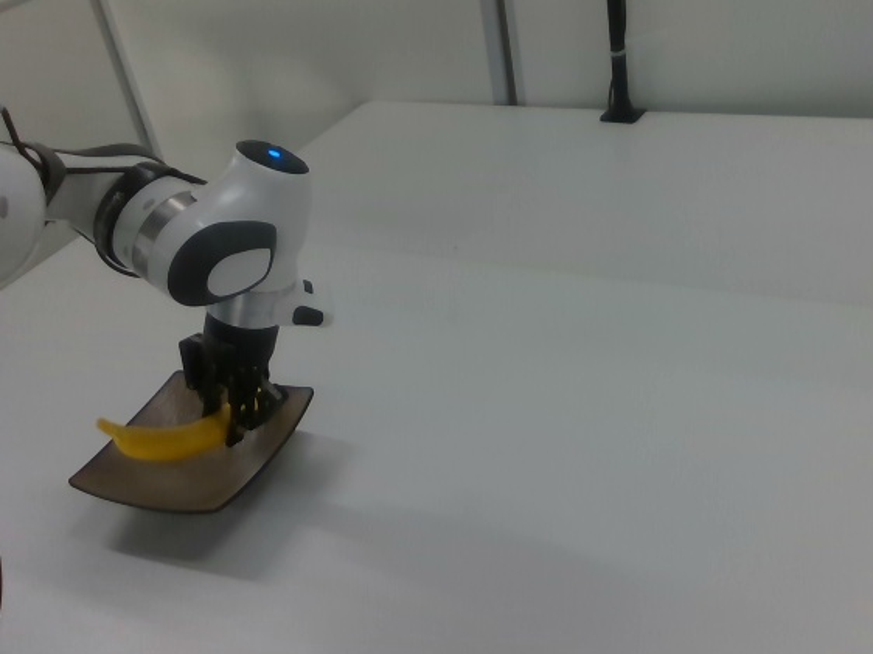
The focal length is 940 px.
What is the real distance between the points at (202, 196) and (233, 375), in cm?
23.9
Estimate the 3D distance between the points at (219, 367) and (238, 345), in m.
0.07
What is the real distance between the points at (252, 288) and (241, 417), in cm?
18.1
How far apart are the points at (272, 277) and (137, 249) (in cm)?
13.9
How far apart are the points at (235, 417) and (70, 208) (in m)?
0.31
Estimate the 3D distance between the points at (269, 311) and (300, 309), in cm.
3.2
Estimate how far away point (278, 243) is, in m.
0.90
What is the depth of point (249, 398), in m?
1.04
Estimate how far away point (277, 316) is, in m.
0.95
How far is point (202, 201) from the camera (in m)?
0.83
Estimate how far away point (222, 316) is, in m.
0.94
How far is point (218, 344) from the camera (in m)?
0.97
